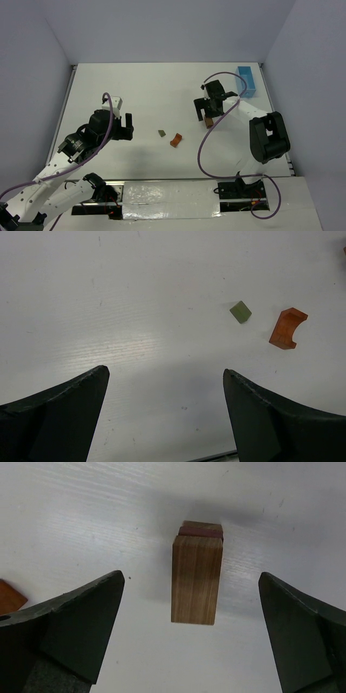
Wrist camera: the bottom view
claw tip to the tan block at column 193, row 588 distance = 0.3 in
